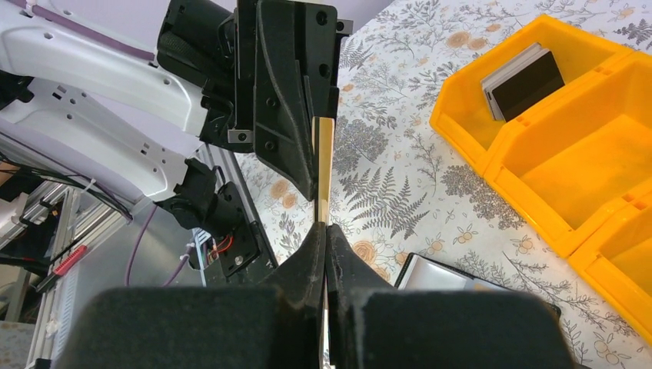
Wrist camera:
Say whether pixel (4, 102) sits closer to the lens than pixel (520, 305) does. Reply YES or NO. NO
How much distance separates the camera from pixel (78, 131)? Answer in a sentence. In camera coordinates, pixel (78, 131) has a depth of 36.6 cm.
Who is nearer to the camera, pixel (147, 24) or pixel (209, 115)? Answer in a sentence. Out of pixel (147, 24) and pixel (209, 115), closest to the camera is pixel (209, 115).
